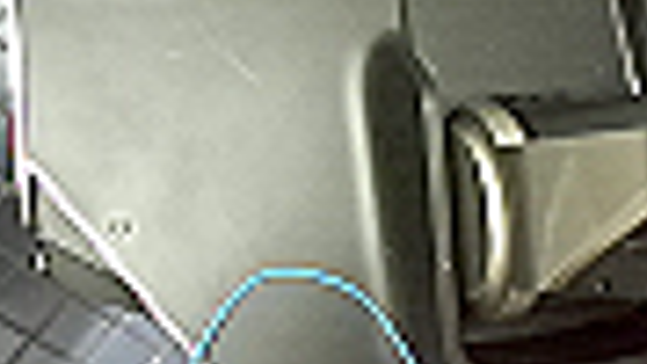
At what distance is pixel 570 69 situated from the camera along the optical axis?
46.6cm

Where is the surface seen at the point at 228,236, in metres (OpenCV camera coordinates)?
(-0.052, 0.031, 0.379)

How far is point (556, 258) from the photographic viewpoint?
11.59 inches

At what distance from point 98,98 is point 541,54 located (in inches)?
11.75

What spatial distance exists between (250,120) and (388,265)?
11.8 cm

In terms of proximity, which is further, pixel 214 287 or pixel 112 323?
pixel 112 323

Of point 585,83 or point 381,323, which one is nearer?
point 381,323

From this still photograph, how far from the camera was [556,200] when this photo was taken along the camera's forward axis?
0.950 ft

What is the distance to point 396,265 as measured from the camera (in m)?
0.385

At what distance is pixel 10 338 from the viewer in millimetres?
656

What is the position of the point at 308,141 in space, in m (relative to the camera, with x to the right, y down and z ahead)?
(-0.007, -0.024, 0.394)

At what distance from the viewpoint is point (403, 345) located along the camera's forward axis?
37.6cm

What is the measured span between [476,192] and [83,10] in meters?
0.240

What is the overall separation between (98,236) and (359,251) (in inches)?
5.68

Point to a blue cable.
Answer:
(207, 338)

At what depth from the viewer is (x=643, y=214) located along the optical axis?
24.4cm

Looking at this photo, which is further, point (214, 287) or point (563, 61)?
point (563, 61)

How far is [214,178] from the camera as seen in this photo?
38.3 centimetres
